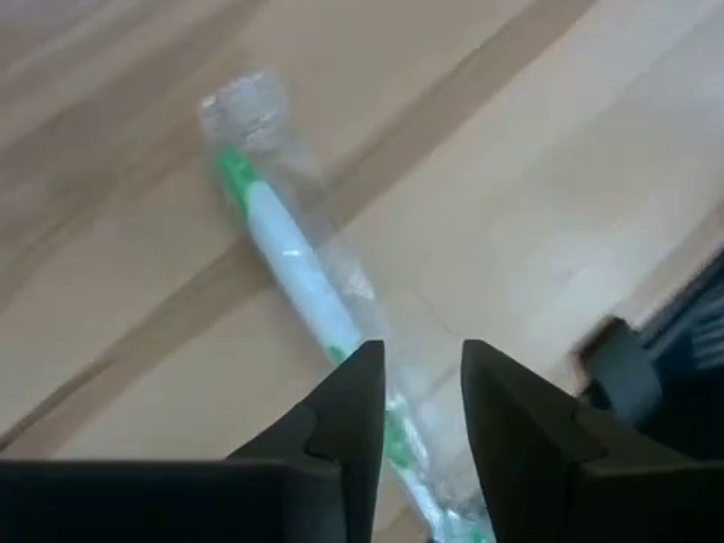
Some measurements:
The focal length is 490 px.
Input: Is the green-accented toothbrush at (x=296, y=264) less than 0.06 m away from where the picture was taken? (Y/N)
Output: N.
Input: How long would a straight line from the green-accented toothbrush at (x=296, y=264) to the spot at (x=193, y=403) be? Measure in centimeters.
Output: ~5.2 cm.
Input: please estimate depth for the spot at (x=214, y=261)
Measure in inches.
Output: ~5.3 in.
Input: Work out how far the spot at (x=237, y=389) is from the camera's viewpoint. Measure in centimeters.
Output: ~14.9 cm.
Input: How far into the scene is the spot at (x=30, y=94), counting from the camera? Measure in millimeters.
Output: ~110 mm.
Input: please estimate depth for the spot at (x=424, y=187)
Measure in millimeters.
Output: ~153 mm.
